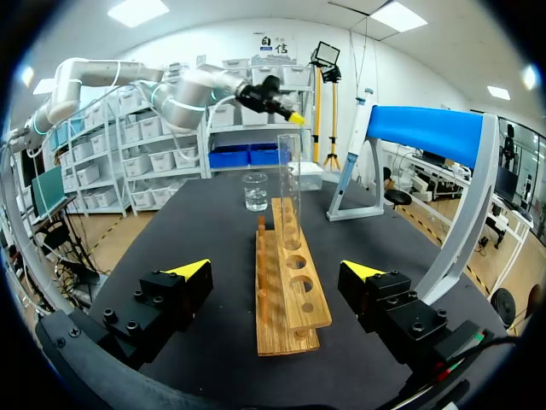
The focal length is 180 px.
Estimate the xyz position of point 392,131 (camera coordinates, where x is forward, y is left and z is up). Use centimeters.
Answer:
(24.3, -19.5, 11.5)

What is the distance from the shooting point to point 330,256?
303mm

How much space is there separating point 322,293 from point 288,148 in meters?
0.133

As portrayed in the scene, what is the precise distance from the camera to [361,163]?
253.4cm

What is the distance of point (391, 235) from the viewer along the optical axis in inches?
13.37

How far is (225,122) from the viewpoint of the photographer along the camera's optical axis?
1689 mm

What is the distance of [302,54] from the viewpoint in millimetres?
1814

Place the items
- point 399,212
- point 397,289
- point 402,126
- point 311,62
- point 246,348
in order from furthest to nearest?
point 399,212, point 311,62, point 402,126, point 246,348, point 397,289

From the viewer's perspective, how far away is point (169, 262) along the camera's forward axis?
28.0cm

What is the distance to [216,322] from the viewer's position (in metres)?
0.185

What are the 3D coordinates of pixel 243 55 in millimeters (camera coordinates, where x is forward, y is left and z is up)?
(1759, 432, 1870)

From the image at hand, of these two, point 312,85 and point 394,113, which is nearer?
point 394,113

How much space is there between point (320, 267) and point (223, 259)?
16.9cm

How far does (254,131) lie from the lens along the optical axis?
2241 mm

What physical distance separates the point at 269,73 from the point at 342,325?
1987mm

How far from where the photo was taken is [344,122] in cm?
224.9

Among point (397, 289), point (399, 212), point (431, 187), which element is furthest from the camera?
point (431, 187)

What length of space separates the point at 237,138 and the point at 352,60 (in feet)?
6.813

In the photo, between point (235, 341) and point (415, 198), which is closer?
point (235, 341)

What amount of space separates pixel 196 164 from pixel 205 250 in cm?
184.9

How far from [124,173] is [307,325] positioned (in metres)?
2.519

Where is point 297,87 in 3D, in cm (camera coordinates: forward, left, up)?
(157.4, -20.9, 114.6)
